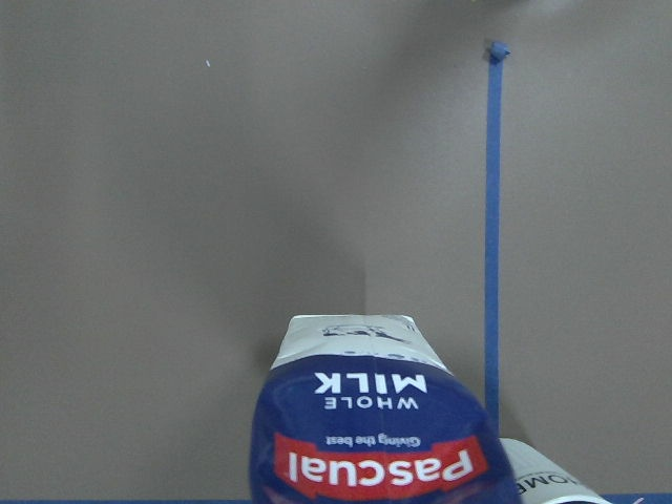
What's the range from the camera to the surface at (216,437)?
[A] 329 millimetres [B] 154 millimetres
A
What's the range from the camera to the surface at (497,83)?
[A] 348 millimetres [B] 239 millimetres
A
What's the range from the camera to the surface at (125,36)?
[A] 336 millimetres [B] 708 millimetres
A
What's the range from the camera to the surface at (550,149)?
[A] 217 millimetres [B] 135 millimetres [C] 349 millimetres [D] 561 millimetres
C
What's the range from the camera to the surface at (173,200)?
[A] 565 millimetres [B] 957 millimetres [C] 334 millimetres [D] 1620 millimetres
C
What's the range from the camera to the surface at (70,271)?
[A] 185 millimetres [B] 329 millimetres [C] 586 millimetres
B
